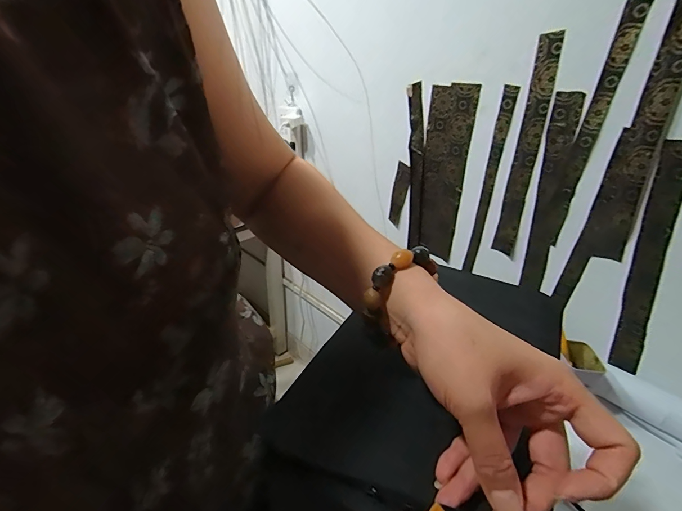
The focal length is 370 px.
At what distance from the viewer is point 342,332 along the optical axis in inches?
11.54

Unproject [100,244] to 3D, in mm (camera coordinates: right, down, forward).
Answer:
(-111, -5, 169)

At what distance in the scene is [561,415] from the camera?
19.7cm

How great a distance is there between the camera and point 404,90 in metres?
0.858

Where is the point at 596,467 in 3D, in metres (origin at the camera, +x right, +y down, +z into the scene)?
(0.126, 0.105, 0.181)

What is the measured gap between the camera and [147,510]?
0.218 meters

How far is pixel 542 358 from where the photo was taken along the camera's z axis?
0.205 meters

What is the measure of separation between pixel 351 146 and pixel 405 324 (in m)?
0.867

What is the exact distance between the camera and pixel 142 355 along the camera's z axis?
7.81 inches

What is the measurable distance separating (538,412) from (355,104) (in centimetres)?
91.8

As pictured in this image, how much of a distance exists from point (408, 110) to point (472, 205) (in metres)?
0.270

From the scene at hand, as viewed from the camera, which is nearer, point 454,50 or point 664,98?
point 664,98

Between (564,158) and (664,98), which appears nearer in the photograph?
(664,98)

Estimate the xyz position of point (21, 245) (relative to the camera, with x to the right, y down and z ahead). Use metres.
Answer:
(-0.129, -0.004, 0.148)

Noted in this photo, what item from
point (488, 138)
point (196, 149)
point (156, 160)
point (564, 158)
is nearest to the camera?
point (156, 160)

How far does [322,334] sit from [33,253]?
4.457 feet

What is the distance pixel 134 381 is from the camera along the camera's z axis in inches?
7.74

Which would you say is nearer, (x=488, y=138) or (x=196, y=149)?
(x=196, y=149)

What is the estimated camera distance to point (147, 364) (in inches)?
7.97

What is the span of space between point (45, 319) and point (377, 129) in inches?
35.59

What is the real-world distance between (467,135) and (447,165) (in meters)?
0.081

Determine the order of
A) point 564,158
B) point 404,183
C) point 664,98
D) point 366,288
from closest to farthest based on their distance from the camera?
point 366,288, point 664,98, point 564,158, point 404,183

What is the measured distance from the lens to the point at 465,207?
84.5cm
